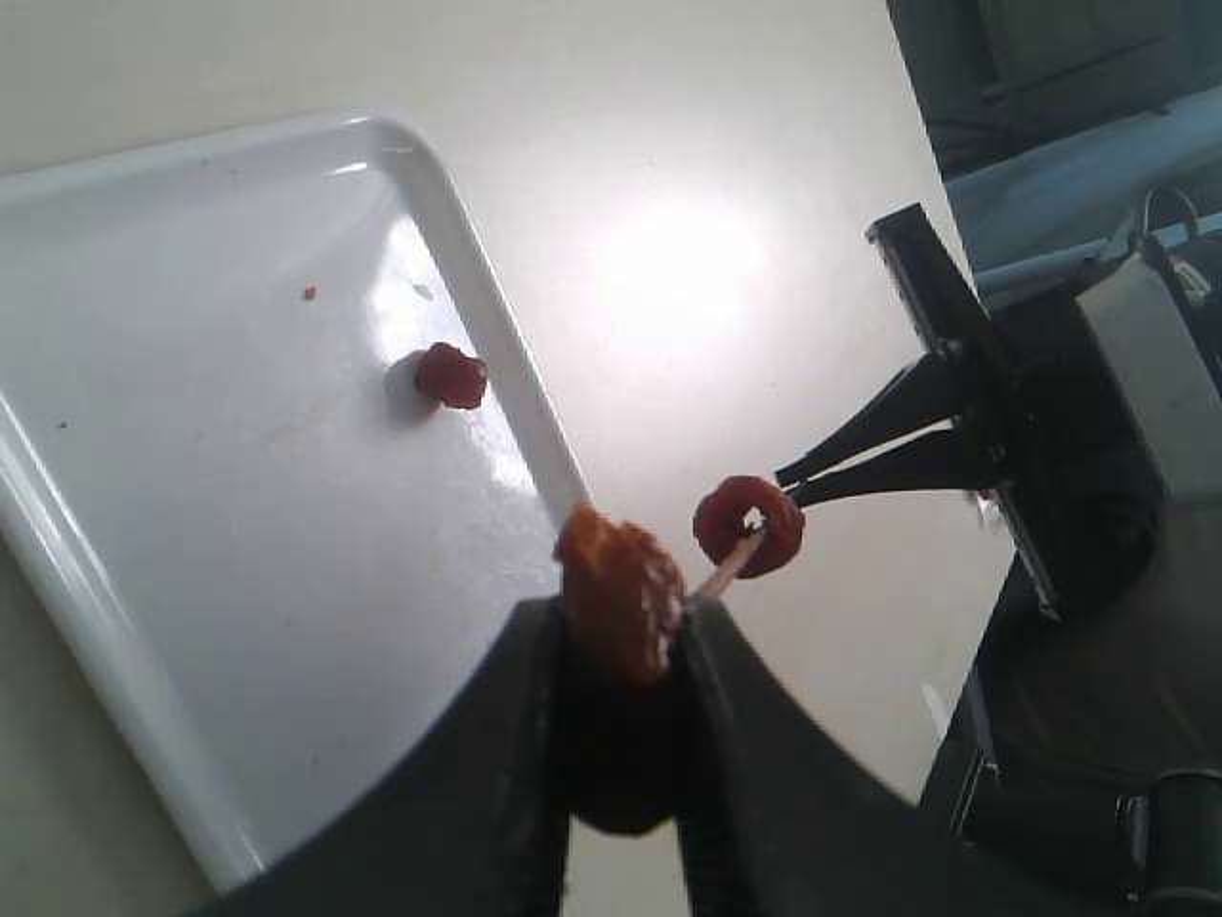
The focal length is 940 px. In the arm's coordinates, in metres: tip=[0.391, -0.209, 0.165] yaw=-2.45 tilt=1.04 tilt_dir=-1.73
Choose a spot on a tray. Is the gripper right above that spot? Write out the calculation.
Tray: pixel (115, 629)
Where the gripper would land: (16, 661)
Error right in the picture ≈ 0.021 m
Error up in the picture ≈ 0.008 m
Picture right, in the arm's axes = (cos(yaw), sin(yaw)) = (cos(-2.45), sin(-2.45)) = (-0.770, -0.638)
Picture up, in the arm's axes = (-sin(yaw), cos(yaw)) = (0.638, -0.770)
Move = error right × picture right + error up × picture up = 0.021 × (-0.770, -0.638) + 0.008 × (0.638, -0.770) = (-0.011, -0.020) m
New position = tip + move = (0.391, -0.209) + (-0.011, -0.020) = (0.380, -0.229) m
Length of the move = √((-0.011)² + (-0.020)²) = 0.023 m
Lined up (within 0.02 m)? 0.023 ≥ 0.02, so no
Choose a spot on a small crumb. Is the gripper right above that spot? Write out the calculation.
Small crumb: pixel (308, 291)
Where the gripper would land: (16, 661)
Error right in the picture ≈ 0.071 m
Error up in the picture ≈ 0.118 m
Picture right, in the arm's axes = (cos(yaw), sin(yaw)) = (cos(-2.45), sin(-2.45)) = (-0.770, -0.638)
Picture up, in the arm's axes = (-sin(yaw), cos(yaw)) = (0.638, -0.770)
Move = error right × picture right + error up × picture up = 0.071 × (-0.770, -0.638) + 0.118 × (0.638, -0.770) = (0.021, -0.136) m
New position = tip + move = (0.391, -0.209) + (0.021, -0.136) = (0.412, -0.345) m
Length of the move = √(0.021² + (-0.136)²) = 0.138 m
Lined up (within 0.02 m)? 0.138 ≥ 0.02, so no
